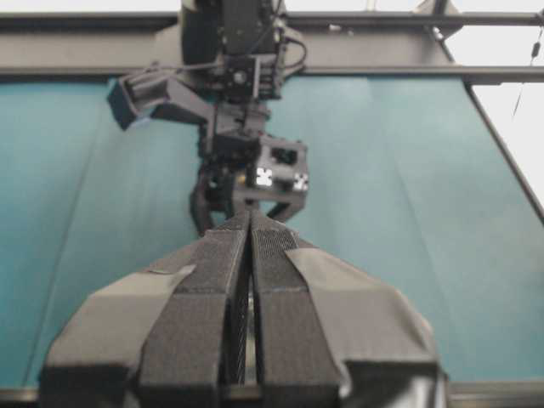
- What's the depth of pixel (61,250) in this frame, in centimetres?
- 49.6 centimetres.
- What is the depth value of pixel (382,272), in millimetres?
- 478 millimetres.
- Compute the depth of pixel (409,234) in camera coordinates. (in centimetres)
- 51.4 centimetres.
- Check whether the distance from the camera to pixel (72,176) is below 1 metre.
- Yes.
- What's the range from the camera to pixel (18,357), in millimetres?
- 413 millimetres.
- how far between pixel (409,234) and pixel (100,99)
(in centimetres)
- 42.0 centimetres.
